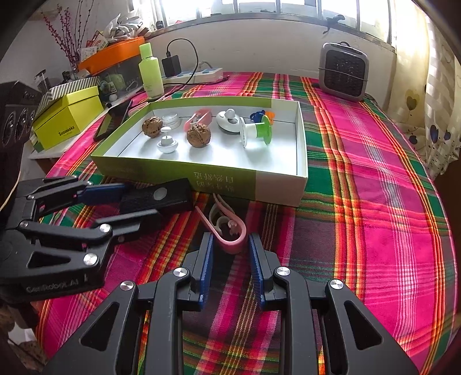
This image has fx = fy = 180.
The direct distance between the green-and-white box located at [271, 173] and the walnut located at [199, 134] works out to 4 in.
Measured across, the walnut located at [199, 134] comes to 1 in.
From where the picture was taken, the green-and-white box located at [271, 173] is about 5 in away.
Looking at the pink clip located at [202, 116] and the walnut located at [199, 134], what sits nearer the lens is the walnut.
